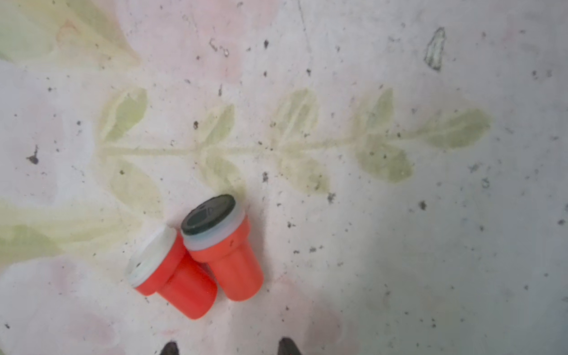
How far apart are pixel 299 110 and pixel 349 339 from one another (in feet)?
0.318

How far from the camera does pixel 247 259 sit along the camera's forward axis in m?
0.117

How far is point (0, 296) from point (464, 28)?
22.8cm

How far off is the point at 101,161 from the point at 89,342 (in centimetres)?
8.1

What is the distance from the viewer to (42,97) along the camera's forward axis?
113 millimetres

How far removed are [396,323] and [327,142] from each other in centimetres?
8.1

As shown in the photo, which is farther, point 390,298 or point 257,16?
point 390,298

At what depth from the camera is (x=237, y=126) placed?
0.126m

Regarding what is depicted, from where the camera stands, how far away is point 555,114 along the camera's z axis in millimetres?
142

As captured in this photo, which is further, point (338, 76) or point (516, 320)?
point (516, 320)

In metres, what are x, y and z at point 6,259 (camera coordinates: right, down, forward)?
(-0.129, 0.036, 0.118)

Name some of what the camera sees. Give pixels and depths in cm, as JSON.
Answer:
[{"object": "black-faced stamp", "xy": [227, 262], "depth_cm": 11.1}, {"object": "white-faced stamp", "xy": [171, 278], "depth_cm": 10.8}]

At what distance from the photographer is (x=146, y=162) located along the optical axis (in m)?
0.122

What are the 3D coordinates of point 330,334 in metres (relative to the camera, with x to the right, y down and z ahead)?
(0.019, 0.066, 0.141)

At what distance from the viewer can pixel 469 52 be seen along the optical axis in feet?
0.441

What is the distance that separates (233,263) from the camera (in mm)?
112

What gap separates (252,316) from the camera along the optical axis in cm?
13.6
